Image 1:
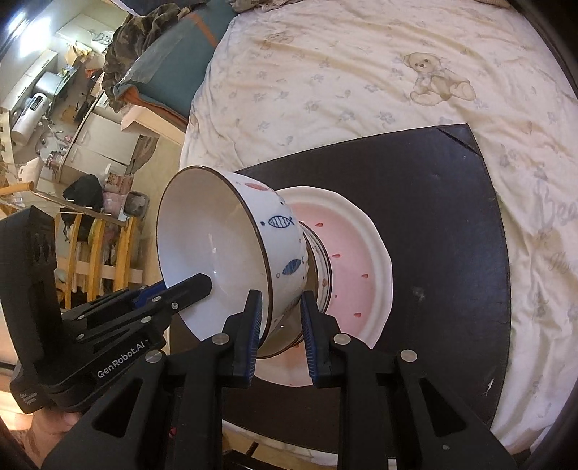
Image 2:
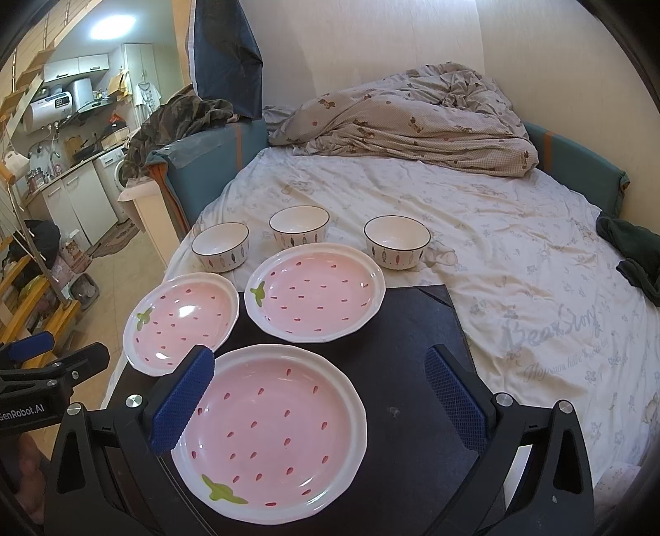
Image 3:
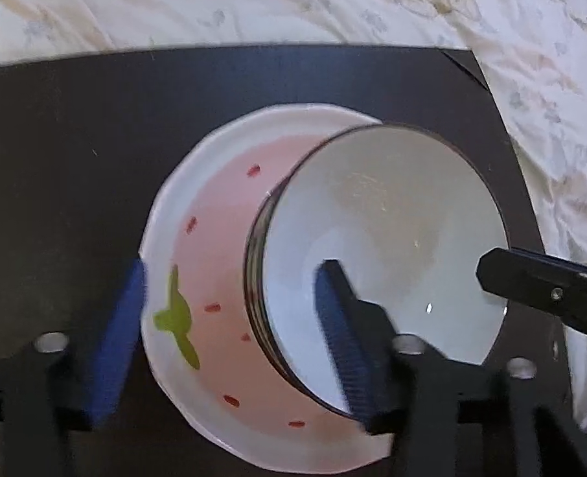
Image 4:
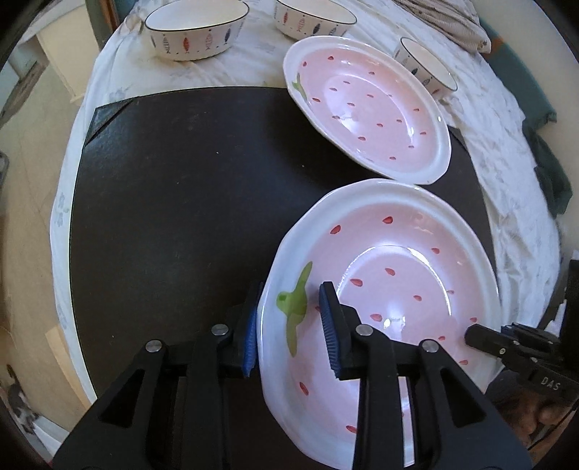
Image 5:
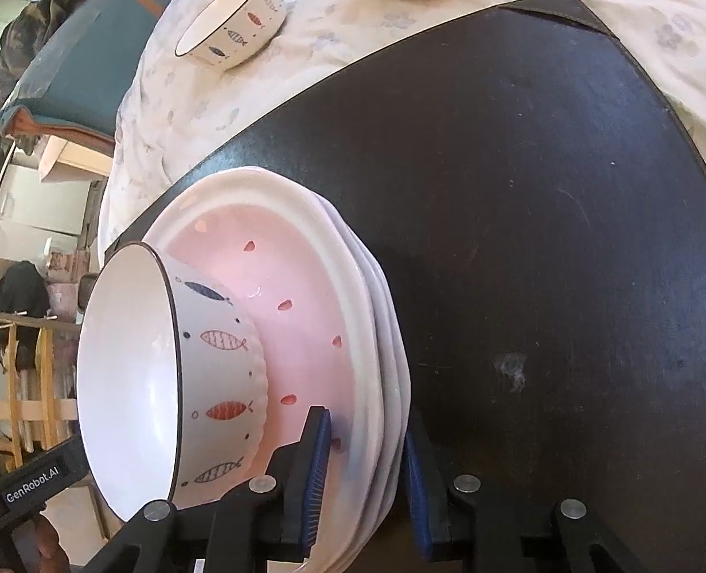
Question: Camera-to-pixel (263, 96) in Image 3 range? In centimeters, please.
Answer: The distance from the camera to pixel (263, 96) in Image 3 is 26.1 centimeters.

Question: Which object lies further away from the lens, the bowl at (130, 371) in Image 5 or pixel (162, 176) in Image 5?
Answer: Of the bowl at (130, 371) in Image 5 and pixel (162, 176) in Image 5, the more distant from the viewpoint is pixel (162, 176) in Image 5.

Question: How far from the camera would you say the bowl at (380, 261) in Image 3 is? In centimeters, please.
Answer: From the look of it, the bowl at (380, 261) in Image 3 is 15.3 centimeters from the camera.

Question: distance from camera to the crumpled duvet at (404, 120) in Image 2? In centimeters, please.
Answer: Relative to the camera, the crumpled duvet at (404, 120) in Image 2 sits at a depth of 86.0 centimeters.

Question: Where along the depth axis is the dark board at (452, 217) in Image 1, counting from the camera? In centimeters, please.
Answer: The z-distance from the camera to the dark board at (452, 217) in Image 1 is 17.8 centimeters.

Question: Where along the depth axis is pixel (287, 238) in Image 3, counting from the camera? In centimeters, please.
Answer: Measured from the camera, pixel (287, 238) in Image 3 is 13.5 centimeters away.

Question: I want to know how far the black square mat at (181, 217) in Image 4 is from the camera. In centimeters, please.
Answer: The depth at the black square mat at (181, 217) in Image 4 is 14.1 centimeters.

